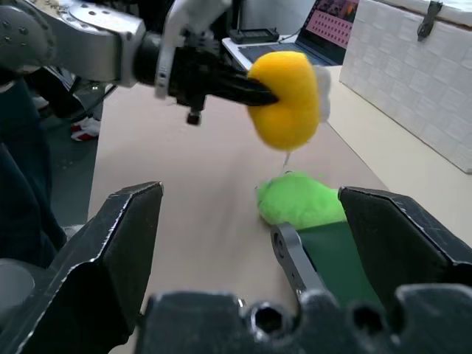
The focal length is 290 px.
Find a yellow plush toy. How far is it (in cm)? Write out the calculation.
Position in the image: (285, 123)
Edge pixels: (283, 51), (283, 150)
Span in the image = 150 - 51 = 99 px
Real span ≈ 9.2 cm
Distance = focal length * real span / span in the image = 290 * 9.2 / 99 = 26.9 cm
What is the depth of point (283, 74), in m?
0.251
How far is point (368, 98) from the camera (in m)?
0.553
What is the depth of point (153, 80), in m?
0.283
